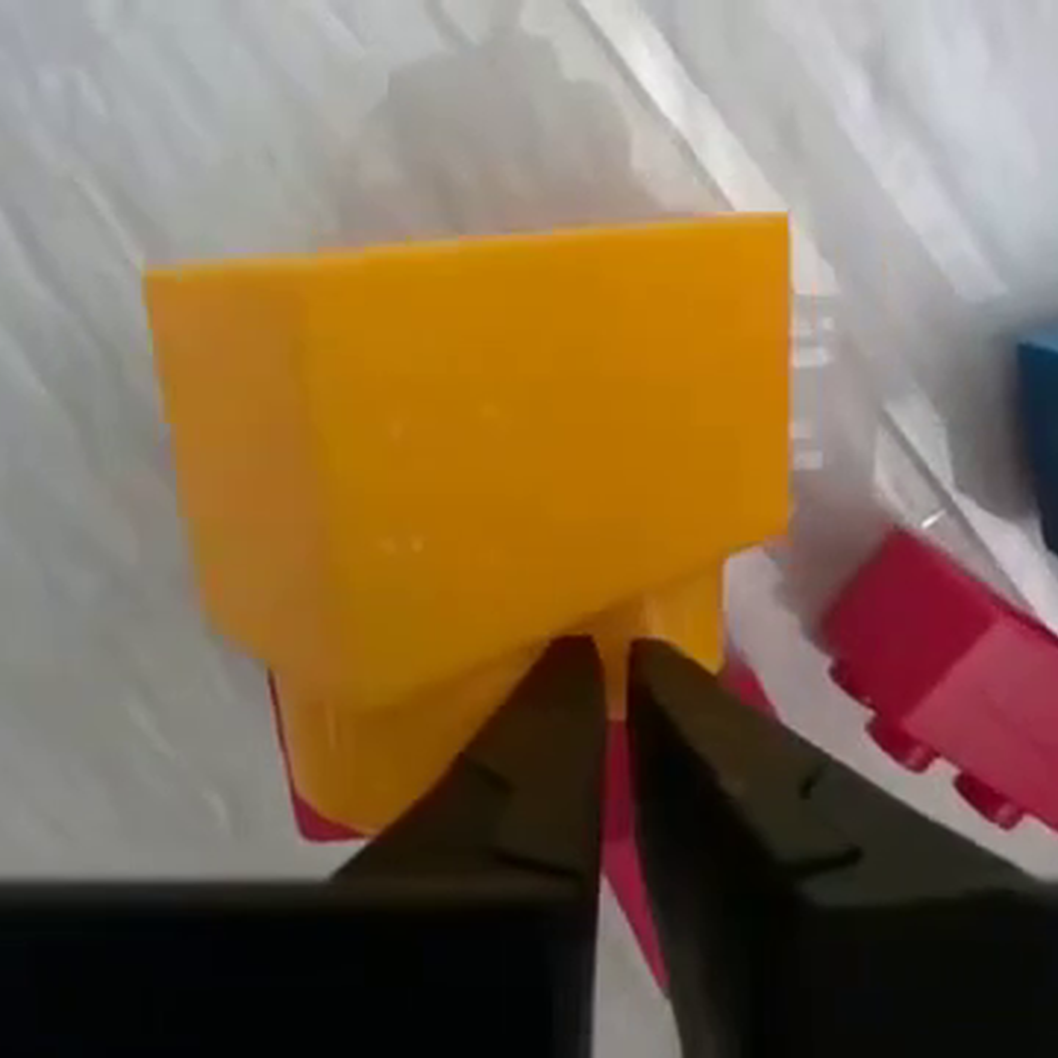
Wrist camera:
A point further along the ray from the red block @ (1000, 700) past the yellow block @ (480, 442) lies on which side of the yellow block @ (480, 442), left or right? Format: JSON
Answer: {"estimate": "left"}
If the yellow block @ (480, 442) and the red block @ (1000, 700) were packed into a tray keeping their left-to-right order from the photo, which end would the yellow block @ (480, 442) go in, right or left? Format: JSON
Answer: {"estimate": "left"}
With y pointing up, when moving the mouse from the red block @ (1000, 700) to the yellow block @ (480, 442), is the vertical offset negative or positive? Format: JSON
Answer: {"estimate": "positive"}
